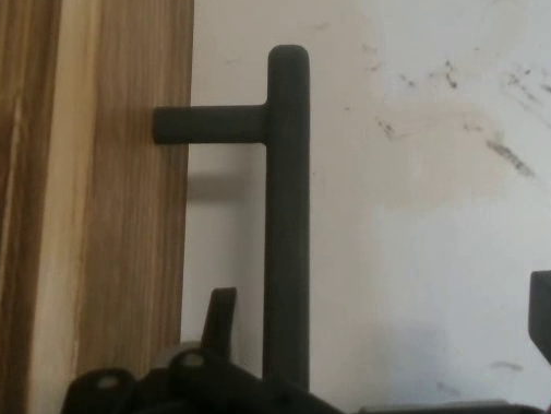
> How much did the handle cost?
I can't tell the handle's price from a photo.
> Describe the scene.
A dark bar handle sticks out from a wood-grain panel on the left. Behind it is a pale surface with dark scuffs and smudges. Black parts, likely the gripper's, show along the bottom and at the right edge.
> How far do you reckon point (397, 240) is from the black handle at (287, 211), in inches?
3.2 inches
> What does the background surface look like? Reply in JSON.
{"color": "off-white", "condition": "scuffed with dark marks"}
